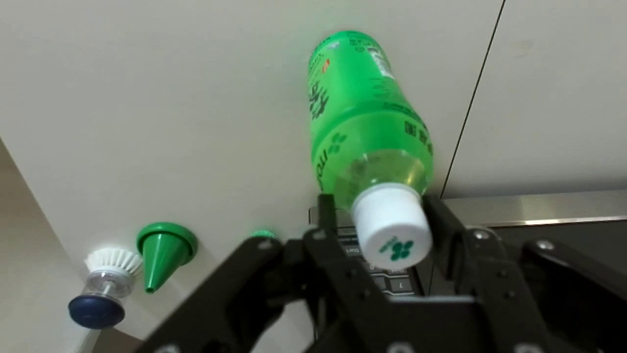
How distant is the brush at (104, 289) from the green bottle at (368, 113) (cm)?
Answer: Around 38.6 cm.
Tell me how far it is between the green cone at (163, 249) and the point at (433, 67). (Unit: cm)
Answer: Around 33.5 cm.
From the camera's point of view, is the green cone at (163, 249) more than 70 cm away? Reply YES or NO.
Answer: NO.
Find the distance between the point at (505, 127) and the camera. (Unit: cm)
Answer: Around 35.4 cm.
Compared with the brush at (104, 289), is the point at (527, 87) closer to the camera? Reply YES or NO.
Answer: YES.
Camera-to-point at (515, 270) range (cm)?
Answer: Around 9.9 cm.
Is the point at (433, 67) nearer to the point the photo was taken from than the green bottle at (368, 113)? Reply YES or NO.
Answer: NO.
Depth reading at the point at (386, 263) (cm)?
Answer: Around 15.2 cm.
